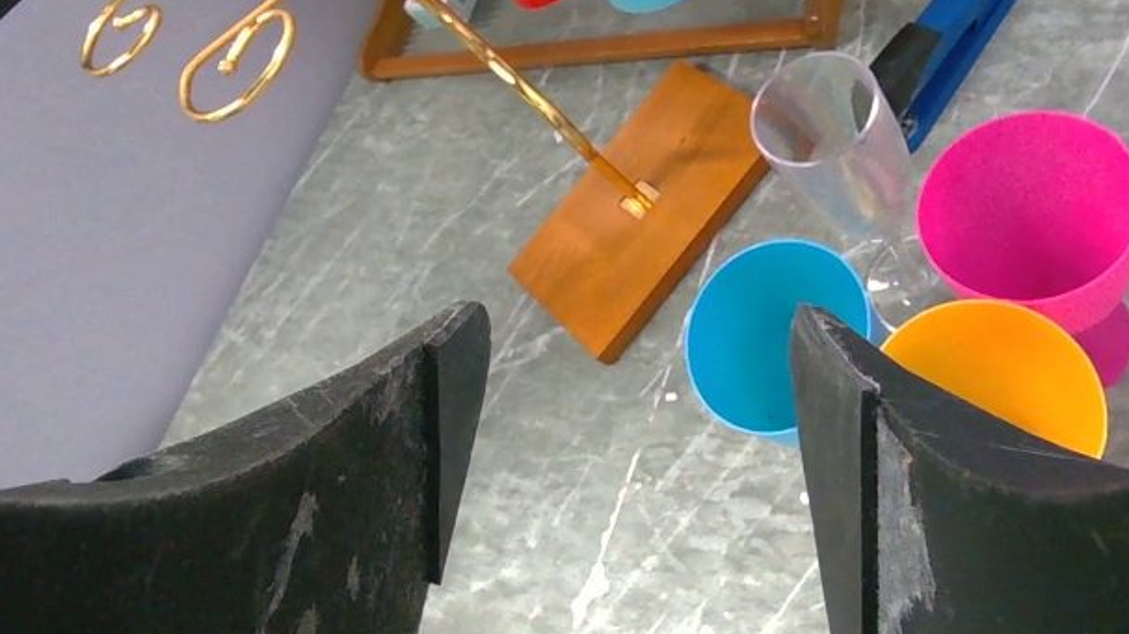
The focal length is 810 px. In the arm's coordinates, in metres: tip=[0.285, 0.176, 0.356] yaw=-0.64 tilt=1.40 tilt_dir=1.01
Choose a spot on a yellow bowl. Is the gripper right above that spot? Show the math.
Yellow bowl: at (981, 346)
Where the gripper would land: (953, 546)
Error right in the picture ≈ 0.043 m
Error up in the picture ≈ 0.056 m
Picture right, in the arm's axes = (cos(yaw), sin(yaw)) = (cos(-0.64), sin(-0.64)) = (0.802, -0.597)
Picture up, in the arm's axes = (-sin(yaw), cos(yaw)) = (0.597, 0.802)
Move = error right * picture right + error up * picture up = 0.043 * (0.802, -0.597) + 0.056 * (0.597, 0.802) = (0.068, 0.019) m
Goal = tip + move = (0.285, 0.176) + (0.068, 0.019) = (0.353, 0.195) m
Distance to move = sqrt(0.068^2 + 0.019^2) = 0.071 m
Lined up (within 0.02 m)? 0.071 >= 0.02, so no
